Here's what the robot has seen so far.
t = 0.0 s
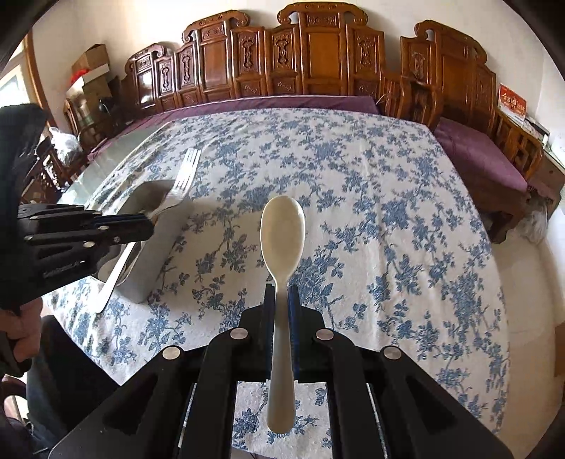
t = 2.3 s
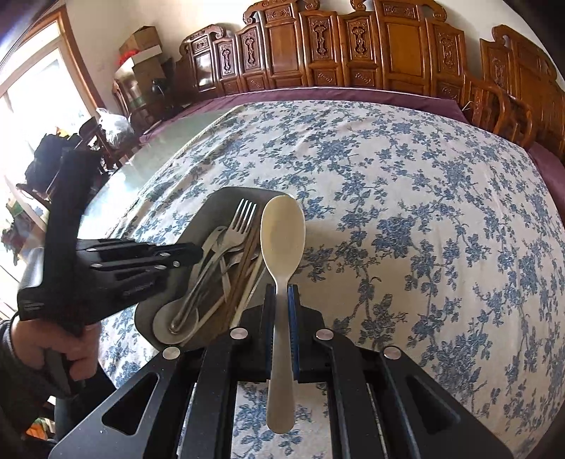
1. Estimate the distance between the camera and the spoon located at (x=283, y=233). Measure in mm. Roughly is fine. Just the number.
150
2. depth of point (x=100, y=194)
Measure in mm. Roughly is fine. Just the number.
587
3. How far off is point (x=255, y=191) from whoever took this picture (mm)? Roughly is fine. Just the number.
261
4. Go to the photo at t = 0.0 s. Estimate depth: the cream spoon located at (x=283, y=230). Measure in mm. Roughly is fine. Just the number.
151
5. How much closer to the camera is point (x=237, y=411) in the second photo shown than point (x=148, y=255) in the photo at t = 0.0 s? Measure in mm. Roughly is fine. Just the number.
98
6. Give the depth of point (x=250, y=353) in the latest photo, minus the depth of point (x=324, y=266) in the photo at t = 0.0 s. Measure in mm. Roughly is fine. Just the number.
-197
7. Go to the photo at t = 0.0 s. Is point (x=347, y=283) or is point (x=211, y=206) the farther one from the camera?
point (x=211, y=206)
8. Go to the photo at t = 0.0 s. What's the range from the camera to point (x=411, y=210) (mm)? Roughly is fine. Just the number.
311
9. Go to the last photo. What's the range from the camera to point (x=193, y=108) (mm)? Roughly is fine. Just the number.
1326
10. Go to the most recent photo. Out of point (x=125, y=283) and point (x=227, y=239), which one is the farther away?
point (x=227, y=239)
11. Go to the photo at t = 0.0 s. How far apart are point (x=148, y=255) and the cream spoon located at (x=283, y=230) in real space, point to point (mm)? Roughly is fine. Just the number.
212
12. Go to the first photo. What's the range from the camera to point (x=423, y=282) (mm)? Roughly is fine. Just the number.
235
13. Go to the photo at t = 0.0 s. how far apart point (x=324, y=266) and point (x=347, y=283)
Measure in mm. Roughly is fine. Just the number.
36
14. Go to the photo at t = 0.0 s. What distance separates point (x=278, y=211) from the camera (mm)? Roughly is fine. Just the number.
156
